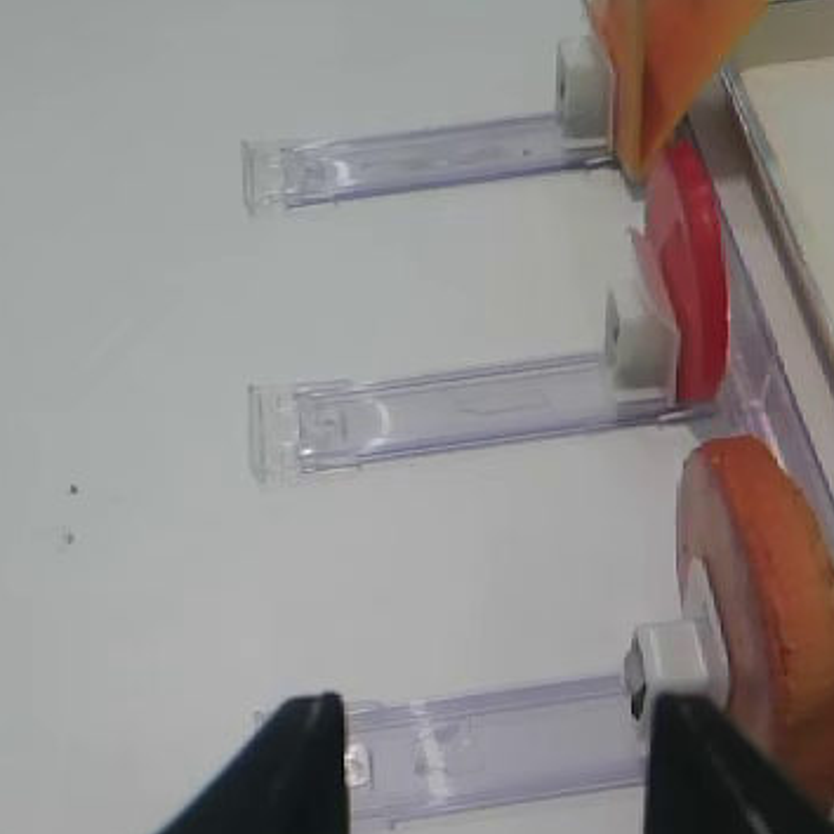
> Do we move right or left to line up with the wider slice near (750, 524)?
Right
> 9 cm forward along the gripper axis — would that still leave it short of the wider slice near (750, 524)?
Yep
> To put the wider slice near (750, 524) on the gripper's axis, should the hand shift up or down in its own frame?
Down
